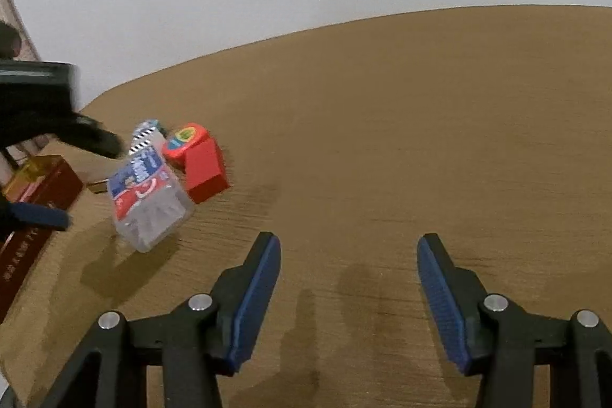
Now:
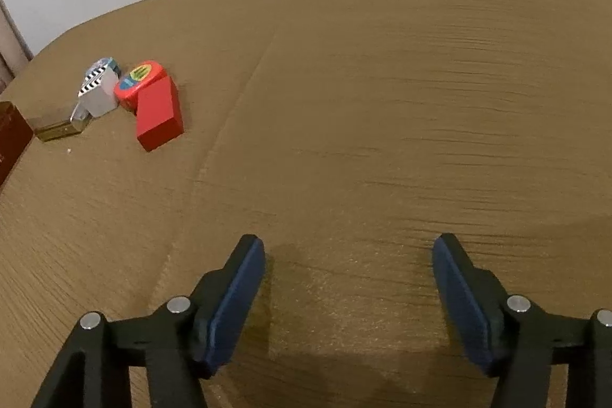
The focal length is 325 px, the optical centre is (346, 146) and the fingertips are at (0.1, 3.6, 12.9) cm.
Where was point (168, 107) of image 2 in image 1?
[214, 165]
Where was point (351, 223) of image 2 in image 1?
[369, 254]
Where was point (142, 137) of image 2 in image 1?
[191, 191]
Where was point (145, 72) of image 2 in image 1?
[190, 134]
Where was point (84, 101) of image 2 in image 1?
[134, 159]
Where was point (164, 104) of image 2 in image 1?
[211, 162]
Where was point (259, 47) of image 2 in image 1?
[290, 108]
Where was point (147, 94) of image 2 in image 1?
[194, 154]
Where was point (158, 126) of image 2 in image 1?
[206, 181]
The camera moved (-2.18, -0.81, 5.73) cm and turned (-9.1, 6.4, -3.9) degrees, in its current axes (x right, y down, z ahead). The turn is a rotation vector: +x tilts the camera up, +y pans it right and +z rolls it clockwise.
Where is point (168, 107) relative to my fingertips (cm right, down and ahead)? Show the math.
Match in image 1: (214, 165)
Lens distortion: too large to triangulate
Estimated depth ≈ 19.0 cm
Right of the camera ≈ -11.7 cm
Down from the camera ≈ -2.6 cm
From the fingertips = (right, down, depth) - fingertips = (-11.7, -2.6, 19.0) - (0.1, 3.6, 12.9) = (-11.8, -6.2, 6.1) cm
Would the fingertips close on that exact spot? no
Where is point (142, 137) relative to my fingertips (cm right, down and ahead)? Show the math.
Match in image 1: (191, 191)
Lens distortion: too large to triangulate
Estimated depth ≈ 18.0 cm
Right of the camera ≈ -13.2 cm
Down from the camera ≈ -0.6 cm
From the fingertips = (right, down, depth) - fingertips = (-13.2, -0.6, 18.0) - (0.1, 3.6, 12.9) = (-13.3, -4.2, 5.1) cm
Would the fingertips close on that exact spot? no
